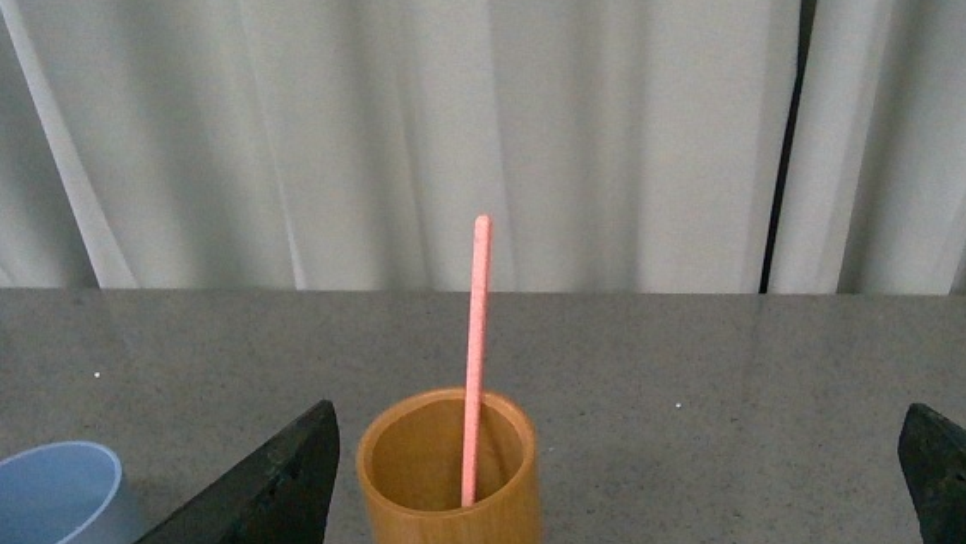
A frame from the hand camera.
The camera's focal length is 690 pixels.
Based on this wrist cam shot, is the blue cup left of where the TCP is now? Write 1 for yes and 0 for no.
1
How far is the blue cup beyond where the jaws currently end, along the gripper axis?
16 centimetres
